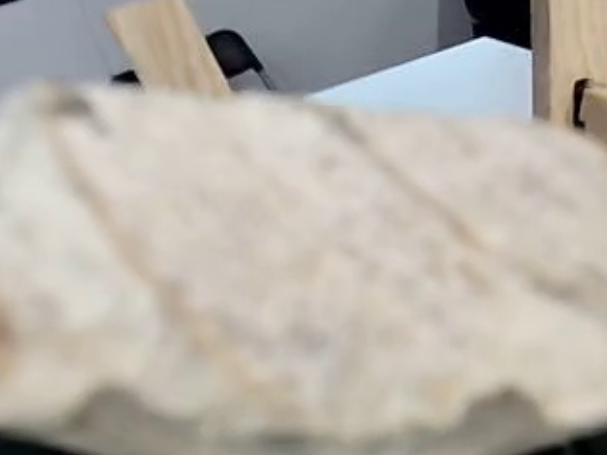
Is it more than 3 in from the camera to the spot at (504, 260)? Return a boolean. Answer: False
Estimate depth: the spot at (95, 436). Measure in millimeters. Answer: 58 mm.
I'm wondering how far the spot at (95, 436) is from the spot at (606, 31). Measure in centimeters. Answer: 28.1 cm.
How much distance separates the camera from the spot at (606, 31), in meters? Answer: 0.267 m.
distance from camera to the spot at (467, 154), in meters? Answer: 0.064 m.
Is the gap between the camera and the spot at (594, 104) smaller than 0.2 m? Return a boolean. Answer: False
